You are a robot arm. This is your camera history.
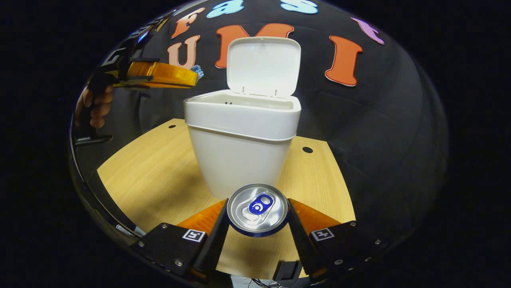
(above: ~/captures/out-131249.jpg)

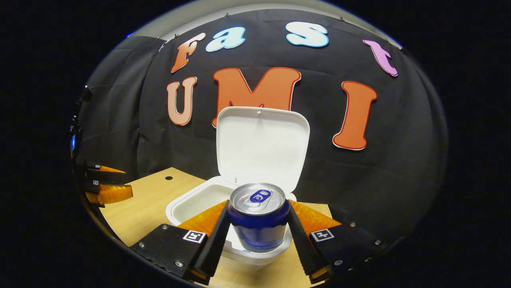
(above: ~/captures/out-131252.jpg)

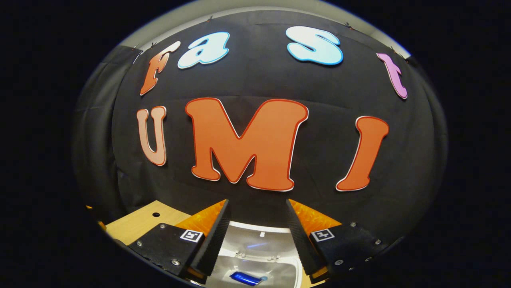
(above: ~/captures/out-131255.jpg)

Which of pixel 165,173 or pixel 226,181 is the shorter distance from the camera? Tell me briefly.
Pixel 226,181 is closest.
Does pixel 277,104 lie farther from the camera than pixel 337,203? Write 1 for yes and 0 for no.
0
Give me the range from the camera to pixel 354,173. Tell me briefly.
Its depth is about 11.1 inches.
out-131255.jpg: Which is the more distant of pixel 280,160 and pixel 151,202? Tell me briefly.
Pixel 151,202 is further away.
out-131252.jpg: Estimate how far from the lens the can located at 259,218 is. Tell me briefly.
It's 4.0 inches away.
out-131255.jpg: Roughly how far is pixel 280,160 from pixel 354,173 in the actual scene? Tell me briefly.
Somewhere around 8.7 inches.
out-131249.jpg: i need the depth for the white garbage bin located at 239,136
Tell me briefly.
Around 6.7 inches.
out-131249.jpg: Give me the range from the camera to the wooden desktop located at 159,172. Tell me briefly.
Roughly 13.0 inches.
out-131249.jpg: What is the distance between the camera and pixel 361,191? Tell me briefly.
Somewhere near 23.9 inches.
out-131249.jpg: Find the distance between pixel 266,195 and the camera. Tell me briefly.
It's roughly 4.8 inches from the lens.
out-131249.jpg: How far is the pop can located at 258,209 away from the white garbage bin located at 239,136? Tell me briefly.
4.1 inches or so.
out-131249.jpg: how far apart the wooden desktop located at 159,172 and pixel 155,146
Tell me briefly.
It's about 6.9 inches.
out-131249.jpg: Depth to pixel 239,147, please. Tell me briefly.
Roughly 7.2 inches from the viewpoint.
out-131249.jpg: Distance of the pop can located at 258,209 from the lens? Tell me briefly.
4.5 inches from the camera.
